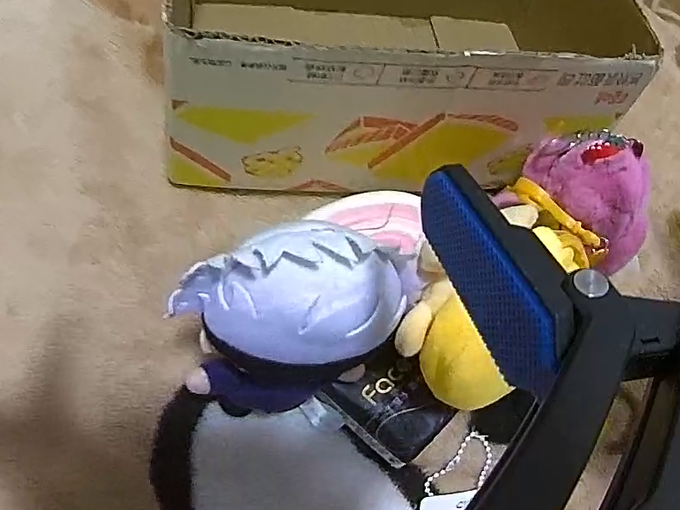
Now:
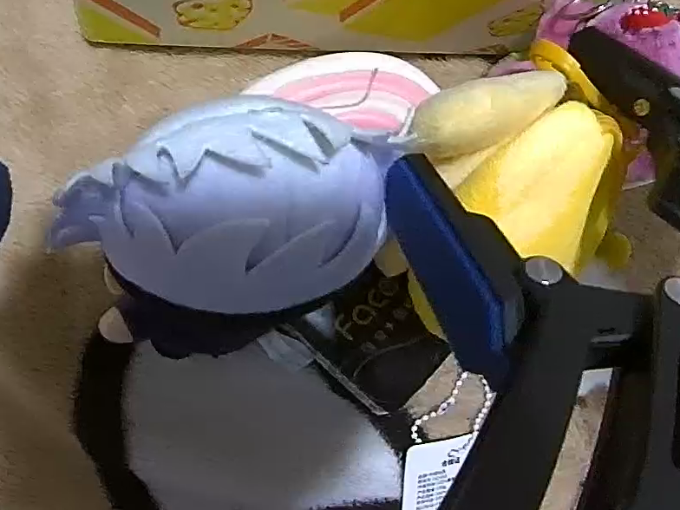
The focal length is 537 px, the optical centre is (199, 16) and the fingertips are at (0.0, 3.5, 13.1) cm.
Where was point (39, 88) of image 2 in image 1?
[132, 216]
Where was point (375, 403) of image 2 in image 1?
[393, 456]
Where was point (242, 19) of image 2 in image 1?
[294, 169]
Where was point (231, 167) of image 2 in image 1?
[297, 262]
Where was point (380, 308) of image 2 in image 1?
[397, 381]
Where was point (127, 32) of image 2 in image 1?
[205, 177]
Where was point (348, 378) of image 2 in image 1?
[371, 436]
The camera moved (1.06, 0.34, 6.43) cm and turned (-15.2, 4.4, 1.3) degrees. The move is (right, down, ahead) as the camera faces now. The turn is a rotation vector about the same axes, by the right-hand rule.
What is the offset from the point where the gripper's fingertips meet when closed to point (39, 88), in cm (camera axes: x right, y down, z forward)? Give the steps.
Match in image 1: (132, 216)
Lens distortion: small
Without the rotation = (132, 216) rotated by (15.2, -4.4, -1.3) degrees = (98, 68)
Parallax in x = 98 − 39 = 59 px
Pixels from centre = 98 − 199 = -101 px
Depth = (focal length × move right − pixels from centre × move ahead) / parallax = (537 × 1.06 − (-101) × 6.43) / 59 = (569.22 − (-649.43)) / 59 = 1218.65 / 59 = 20.7 cm
Right of the camera ≈ -6.4 cm
Down from the camera ≈ 2.9 cm
From the fingertips = (right, down, depth) − fingertips = (-6.4, 2.9, 20.7) − (0.0, 3.5, 13.1) = (-6.4, -0.6, 7.6) cm
Is that point where the fingertips would close? no
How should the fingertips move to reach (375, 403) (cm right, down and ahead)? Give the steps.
Match in image 1: (393, 456)
Lens distortion: too large to triangulate
Estimated depth ≈ 13.4 cm
Right of the camera ≈ 5.7 cm
Down from the camera ≈ 12.6 cm
From the fingertips = (right, down, depth) − fingertips = (5.7, 12.6, 13.4) − (0.0, 3.5, 13.1) = (5.7, 9.1, 0.3) cm
Is that point where the fingertips would close? no
